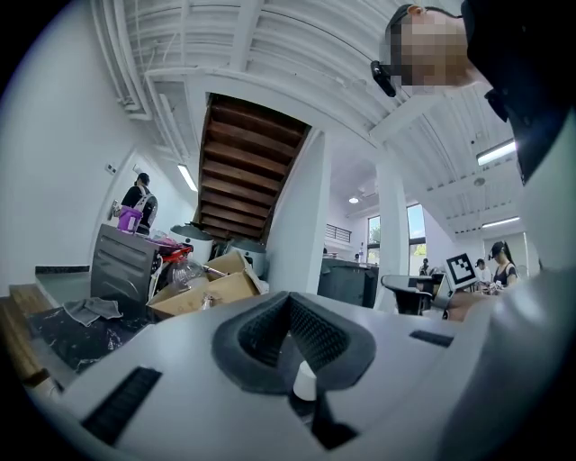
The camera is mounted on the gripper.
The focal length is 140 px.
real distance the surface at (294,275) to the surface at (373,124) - 6 feet
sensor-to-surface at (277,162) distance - 6 feet
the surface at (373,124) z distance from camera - 4 feet
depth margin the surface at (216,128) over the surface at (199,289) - 3 feet
